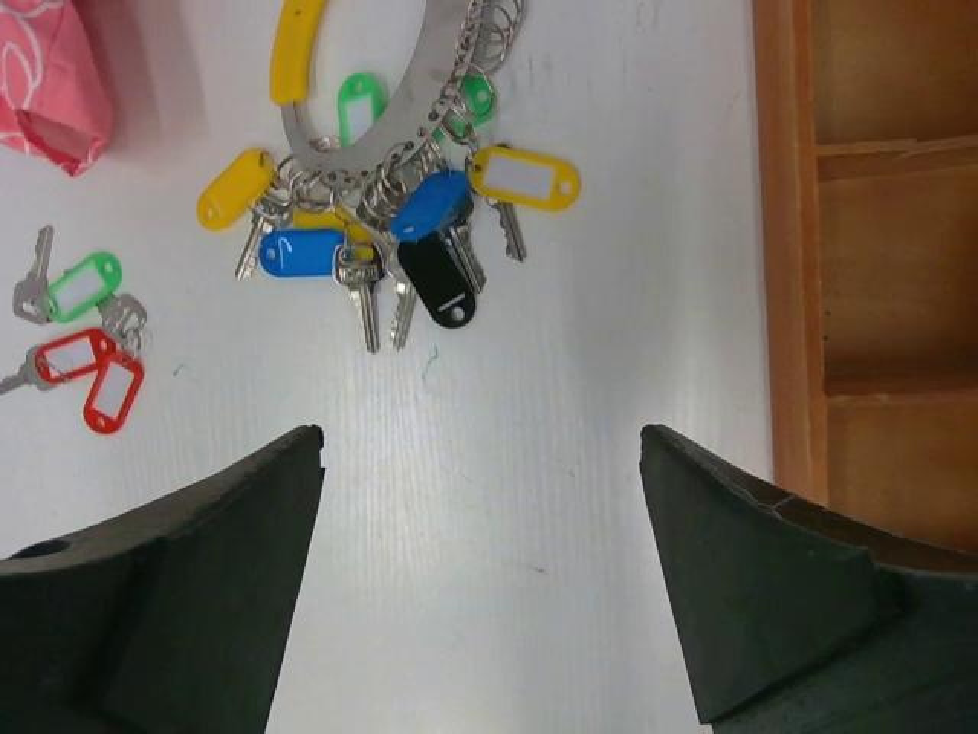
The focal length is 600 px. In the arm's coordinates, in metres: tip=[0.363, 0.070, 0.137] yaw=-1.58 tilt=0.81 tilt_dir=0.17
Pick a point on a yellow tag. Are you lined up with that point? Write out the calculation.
Yellow tag: pixel (514, 176)
Where the gripper would land if lowered straight down: (536, 379)
Offset right in the picture ≈ -0.010 m
Offset up in the picture ≈ 0.090 m
Picture right, in the arm's axes = (cos(yaw), sin(yaw)) = (cos(-1.58), sin(-1.58)) = (-0.009, -1.000)
Picture up, in the arm's axes = (-sin(yaw), cos(yaw)) = (1.000, -0.009)
Move = offset right × picture right + offset up × picture up = -0.010 × (-0.009, -1.000) + 0.090 × (1.000, -0.009) = (0.090, 0.009) m
New position = tip + move = (0.363, 0.070) + (0.090, 0.009) = (0.453, 0.079) m
Distance to move = √(0.090² + 0.009²) = 0.090 m
Lined up (within 0.02 m)? 0.090 ≥ 0.02, so no
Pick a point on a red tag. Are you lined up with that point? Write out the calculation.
Red tag: pixel (119, 375)
Where the gripper would land if lowered straight down: (536, 379)
Offset right in the picture ≈ -0.219 m
Offset up in the picture ≈ -0.002 m
Picture right, in the arm's axes = (cos(yaw), sin(yaw)) = (cos(-1.58), sin(-1.58)) = (-0.009, -1.000)
Picture up, in the arm's axes = (-sin(yaw), cos(yaw)) = (1.000, -0.009)
Move = offset right × picture right + offset up × picture up = -0.219 × (-0.009, -1.000) + (-0.002) × (1.000, -0.009) = (0.000, 0.219) m
New position = tip + move = (0.363, 0.070) + (0.000, 0.219) = (0.363, 0.289) m
Distance to move = √(0.000² + 0.219²) = 0.219 m
Lined up (within 0.02 m)? 0.219 ≥ 0.02, so no
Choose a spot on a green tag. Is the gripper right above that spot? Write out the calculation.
Green tag: pixel (93, 279)
Where the gripper would land if lowered straight down: (536, 379)
Offset right in the picture ≈ -0.230 m
Offset up in the picture ≈ 0.049 m
Picture right, in the arm's axes = (cos(yaw), sin(yaw)) = (cos(-1.58), sin(-1.58)) = (-0.009, -1.000)
Picture up, in the arm's axes = (-sin(yaw), cos(yaw)) = (1.000, -0.009)
Move = offset right × picture right + offset up × picture up = -0.230 × (-0.009, -1.000) + 0.049 × (1.000, -0.009) = (0.051, 0.230) m
New position = tip + move = (0.363, 0.070) + (0.051, 0.230) = (0.414, 0.300) m
Distance to move = √(0.051² + 0.230²) = 0.236 m
Lined up (within 0.02 m)? 0.236 ≥ 0.02, so no
